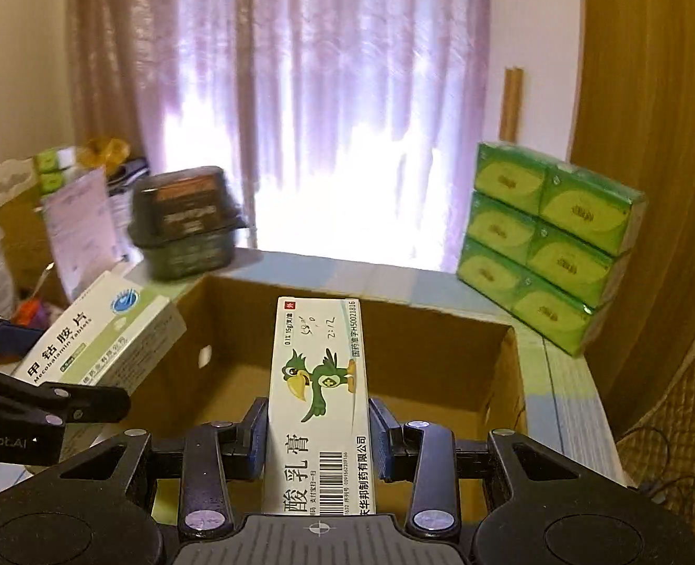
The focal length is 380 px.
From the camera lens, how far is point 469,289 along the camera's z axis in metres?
0.625

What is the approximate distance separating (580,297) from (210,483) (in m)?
0.530

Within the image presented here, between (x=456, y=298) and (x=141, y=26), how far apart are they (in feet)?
5.055

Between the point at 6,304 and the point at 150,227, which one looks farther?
the point at 6,304

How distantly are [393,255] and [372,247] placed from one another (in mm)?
88

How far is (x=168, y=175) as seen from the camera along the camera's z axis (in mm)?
568

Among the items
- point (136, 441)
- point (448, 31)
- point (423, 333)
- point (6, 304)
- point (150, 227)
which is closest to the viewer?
point (136, 441)

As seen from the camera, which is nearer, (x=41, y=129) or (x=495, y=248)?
(x=495, y=248)

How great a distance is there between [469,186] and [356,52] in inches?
25.18

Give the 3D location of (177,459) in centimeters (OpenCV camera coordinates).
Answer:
(-3.9, 4.0, 7.6)

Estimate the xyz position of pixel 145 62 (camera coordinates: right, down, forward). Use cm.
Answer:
(-78.2, -90.2, 121.5)

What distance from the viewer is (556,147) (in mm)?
602

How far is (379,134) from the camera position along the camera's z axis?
4.320ft

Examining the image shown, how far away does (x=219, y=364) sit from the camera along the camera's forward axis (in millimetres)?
432

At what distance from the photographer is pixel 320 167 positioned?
4.562 feet

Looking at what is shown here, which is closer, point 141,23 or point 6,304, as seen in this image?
point 6,304

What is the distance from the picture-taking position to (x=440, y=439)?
0.083 m

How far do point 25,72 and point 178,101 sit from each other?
79.9cm

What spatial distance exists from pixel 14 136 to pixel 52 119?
23.9 centimetres

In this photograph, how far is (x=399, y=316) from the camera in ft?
1.214

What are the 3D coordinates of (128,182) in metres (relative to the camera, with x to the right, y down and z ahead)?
(-0.812, -0.392, 1.257)

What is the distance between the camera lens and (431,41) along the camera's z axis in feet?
3.686

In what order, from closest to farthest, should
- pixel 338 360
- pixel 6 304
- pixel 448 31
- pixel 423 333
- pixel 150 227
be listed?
1. pixel 338 360
2. pixel 423 333
3. pixel 150 227
4. pixel 6 304
5. pixel 448 31
